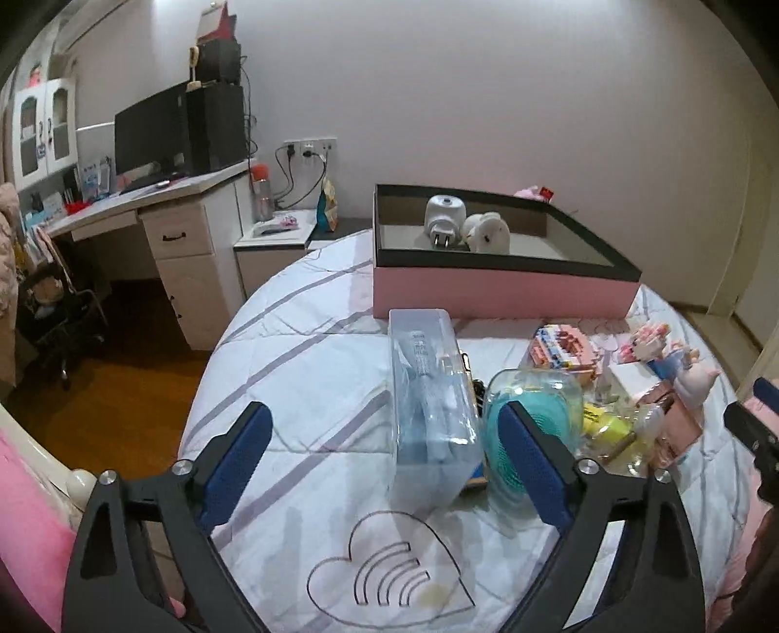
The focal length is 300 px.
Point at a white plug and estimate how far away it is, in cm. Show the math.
Pixel: (441, 219)
Endpoints: (424, 218), (463, 222)
Size in pixels = √((463 - 424)² + (222 - 218)²) = 39 px
Real size ≈ 4.7 cm
Depth = focal length × real size / size in pixels = 300 × 4.7 / 39 = 36.2 cm
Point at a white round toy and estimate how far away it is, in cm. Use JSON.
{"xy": [487, 232], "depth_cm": 30.1}
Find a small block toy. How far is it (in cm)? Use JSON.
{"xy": [560, 346], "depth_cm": 19.2}
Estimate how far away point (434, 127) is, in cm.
110.8
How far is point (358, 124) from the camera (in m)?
1.100
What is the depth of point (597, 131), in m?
1.018
